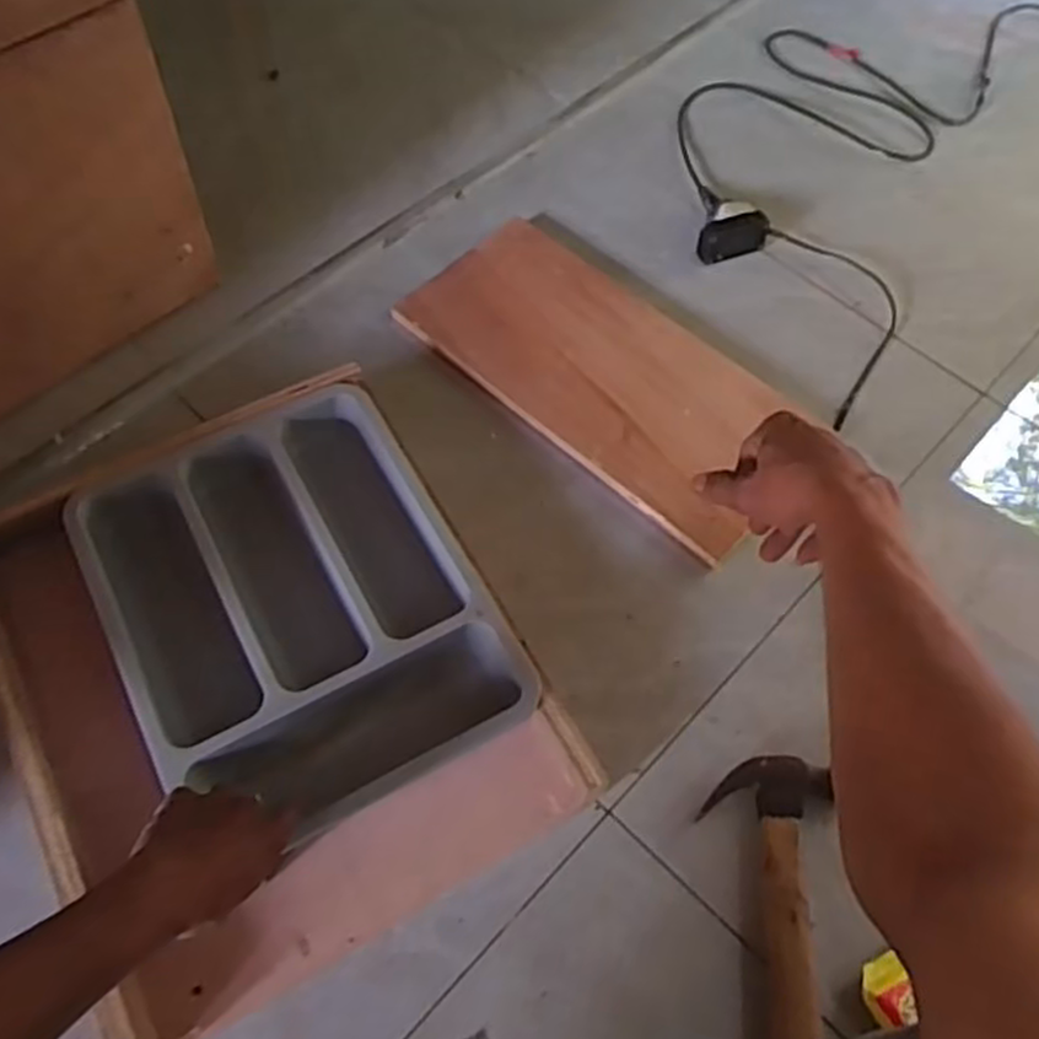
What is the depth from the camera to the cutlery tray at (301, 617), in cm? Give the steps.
Edge pixels: (168, 454), (367, 806)
Actual span across the line of sight ≈ 33.9 cm
Span in pixels = √((367 - 168)² + (806 - 454)²) = 404 px
Focal length ≈ 890 px
Distance from the camera = focal length · actual span / span in pixels = 890 · 33.9 / 404 = 74.7 cm
